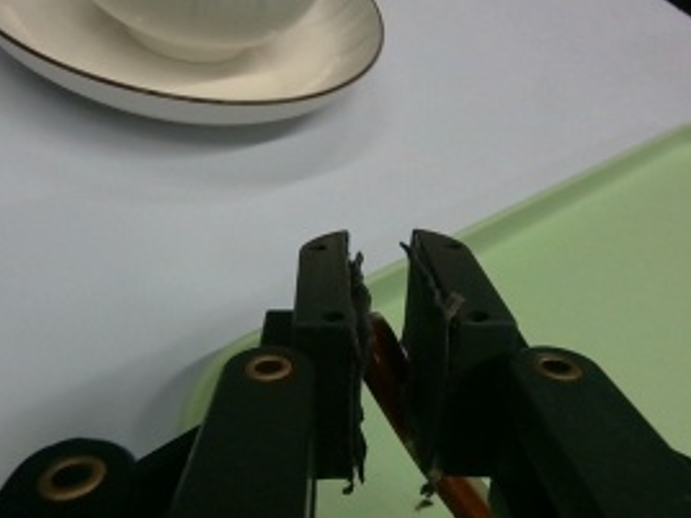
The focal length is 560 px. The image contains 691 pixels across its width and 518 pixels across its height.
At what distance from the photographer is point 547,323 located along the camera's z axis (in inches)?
8.29

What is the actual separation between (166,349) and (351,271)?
0.282ft

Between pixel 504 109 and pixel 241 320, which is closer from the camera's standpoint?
pixel 241 320

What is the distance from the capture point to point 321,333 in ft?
0.26

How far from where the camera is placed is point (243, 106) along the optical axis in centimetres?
19.9

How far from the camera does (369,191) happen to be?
0.23 meters

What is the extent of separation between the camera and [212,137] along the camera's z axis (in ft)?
0.73

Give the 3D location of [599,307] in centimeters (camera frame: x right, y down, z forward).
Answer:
(10.1, 2.0, 22.6)

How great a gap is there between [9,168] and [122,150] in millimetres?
38

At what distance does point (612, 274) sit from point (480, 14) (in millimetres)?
225

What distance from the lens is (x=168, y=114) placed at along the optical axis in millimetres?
199

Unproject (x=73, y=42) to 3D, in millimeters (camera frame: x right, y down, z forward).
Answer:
(-112, -89, 224)

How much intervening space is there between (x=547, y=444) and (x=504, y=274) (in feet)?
0.54

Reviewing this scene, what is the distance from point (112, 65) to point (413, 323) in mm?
189

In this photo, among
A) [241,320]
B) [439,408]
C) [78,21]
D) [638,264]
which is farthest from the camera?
[638,264]

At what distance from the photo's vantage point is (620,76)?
1.287 feet

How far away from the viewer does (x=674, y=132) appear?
331 millimetres

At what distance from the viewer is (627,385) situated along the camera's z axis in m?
0.20

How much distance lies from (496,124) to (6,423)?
0.843 feet

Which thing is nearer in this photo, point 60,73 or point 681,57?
point 60,73

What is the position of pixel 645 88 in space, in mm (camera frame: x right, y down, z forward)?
(207, -118, 392)

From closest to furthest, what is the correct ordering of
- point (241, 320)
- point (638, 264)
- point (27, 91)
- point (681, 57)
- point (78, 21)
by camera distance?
point (241, 320) < point (27, 91) < point (78, 21) < point (638, 264) < point (681, 57)

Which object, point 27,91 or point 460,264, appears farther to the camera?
point 27,91
